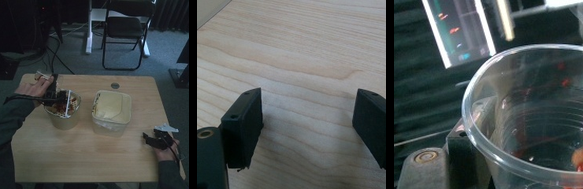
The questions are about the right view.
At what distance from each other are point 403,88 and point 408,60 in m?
0.242

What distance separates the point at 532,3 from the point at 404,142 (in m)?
1.671

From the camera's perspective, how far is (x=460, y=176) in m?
0.080

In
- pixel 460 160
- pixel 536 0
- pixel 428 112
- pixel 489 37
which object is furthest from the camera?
pixel 428 112

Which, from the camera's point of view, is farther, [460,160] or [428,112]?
[428,112]

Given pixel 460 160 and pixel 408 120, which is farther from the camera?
pixel 408 120

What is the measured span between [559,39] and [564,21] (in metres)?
0.163

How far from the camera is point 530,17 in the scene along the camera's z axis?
201.4cm

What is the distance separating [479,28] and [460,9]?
0.169 meters

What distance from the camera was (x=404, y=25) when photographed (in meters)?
2.018

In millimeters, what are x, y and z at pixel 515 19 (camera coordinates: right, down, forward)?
(244, -651, 2020)

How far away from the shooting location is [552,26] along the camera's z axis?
79.99 inches

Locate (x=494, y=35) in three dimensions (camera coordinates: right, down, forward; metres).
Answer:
(0.052, -0.419, 1.678)

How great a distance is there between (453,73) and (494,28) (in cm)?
60.5

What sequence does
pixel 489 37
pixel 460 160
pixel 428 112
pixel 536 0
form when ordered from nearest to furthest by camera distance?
pixel 460 160 → pixel 489 37 → pixel 536 0 → pixel 428 112

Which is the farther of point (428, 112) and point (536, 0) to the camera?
point (428, 112)

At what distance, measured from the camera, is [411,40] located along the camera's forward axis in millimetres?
2037

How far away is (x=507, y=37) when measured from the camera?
1.432 m

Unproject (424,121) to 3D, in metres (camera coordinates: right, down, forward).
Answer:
(-0.559, 0.249, 2.199)

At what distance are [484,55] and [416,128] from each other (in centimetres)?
99.0

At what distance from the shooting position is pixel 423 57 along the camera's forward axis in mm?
2058

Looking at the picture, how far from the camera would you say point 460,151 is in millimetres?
78

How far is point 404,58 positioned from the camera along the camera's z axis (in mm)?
2077
